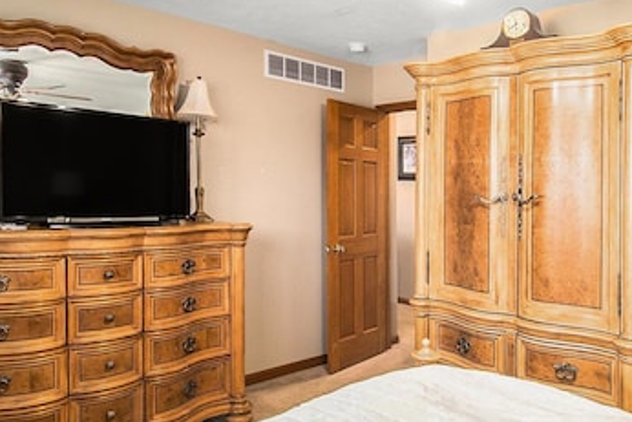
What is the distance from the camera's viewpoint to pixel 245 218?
3903mm

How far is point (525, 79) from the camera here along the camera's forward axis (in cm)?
262

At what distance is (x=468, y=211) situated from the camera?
2845 mm

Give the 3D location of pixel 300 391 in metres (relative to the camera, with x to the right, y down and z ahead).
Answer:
(-0.10, 1.26, 3.82)

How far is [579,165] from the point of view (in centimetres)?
248

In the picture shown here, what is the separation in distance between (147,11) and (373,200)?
7.29ft

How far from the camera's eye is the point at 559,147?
2.53 m

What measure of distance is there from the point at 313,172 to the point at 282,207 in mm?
413

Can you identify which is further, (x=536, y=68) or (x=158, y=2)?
(x=158, y=2)

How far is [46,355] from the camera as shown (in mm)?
2519

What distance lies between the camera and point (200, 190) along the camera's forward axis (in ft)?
11.4

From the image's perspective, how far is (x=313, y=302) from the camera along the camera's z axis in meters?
4.34

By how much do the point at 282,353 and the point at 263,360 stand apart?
0.17 metres

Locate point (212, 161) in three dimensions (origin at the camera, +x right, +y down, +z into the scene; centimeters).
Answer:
(-68, -33, 370)

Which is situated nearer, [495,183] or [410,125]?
[495,183]

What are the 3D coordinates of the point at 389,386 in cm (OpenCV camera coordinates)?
(24, 55, 169)

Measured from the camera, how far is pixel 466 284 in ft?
9.32

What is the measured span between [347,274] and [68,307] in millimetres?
2230

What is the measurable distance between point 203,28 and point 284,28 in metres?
0.53

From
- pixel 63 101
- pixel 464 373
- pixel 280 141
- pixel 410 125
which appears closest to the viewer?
pixel 464 373

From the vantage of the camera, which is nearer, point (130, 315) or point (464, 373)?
point (464, 373)

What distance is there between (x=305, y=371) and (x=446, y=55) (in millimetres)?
2556

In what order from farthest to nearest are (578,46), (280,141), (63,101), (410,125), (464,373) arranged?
(410,125)
(280,141)
(63,101)
(578,46)
(464,373)
